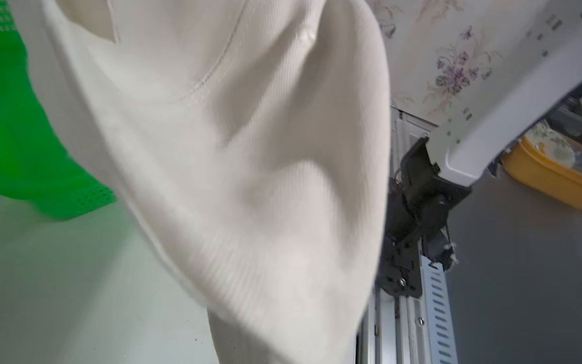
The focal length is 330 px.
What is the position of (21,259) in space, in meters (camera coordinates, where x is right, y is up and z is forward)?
(-0.268, -0.072, 0.341)

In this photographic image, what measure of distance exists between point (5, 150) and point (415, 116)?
2.338 ft

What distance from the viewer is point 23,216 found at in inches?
14.41

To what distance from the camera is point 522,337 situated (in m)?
0.483

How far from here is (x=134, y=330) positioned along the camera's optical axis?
0.336 m

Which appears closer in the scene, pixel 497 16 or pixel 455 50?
pixel 497 16

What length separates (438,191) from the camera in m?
0.398

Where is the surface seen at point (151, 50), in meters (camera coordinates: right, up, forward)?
(-0.060, 0.053, 0.146)

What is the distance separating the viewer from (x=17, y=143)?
1.330 ft

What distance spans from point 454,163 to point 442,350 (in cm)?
23.5

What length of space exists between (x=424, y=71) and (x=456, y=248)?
13.55 inches

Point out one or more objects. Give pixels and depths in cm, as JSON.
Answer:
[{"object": "crown", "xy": [222, 117], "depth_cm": 14.2}]

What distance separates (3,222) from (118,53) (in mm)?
326

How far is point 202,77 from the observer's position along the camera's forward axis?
14.8 centimetres

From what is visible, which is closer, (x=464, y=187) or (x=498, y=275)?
(x=464, y=187)

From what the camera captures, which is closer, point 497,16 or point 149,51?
point 149,51

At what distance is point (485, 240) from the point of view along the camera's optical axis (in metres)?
0.582

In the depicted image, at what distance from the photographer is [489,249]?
572mm
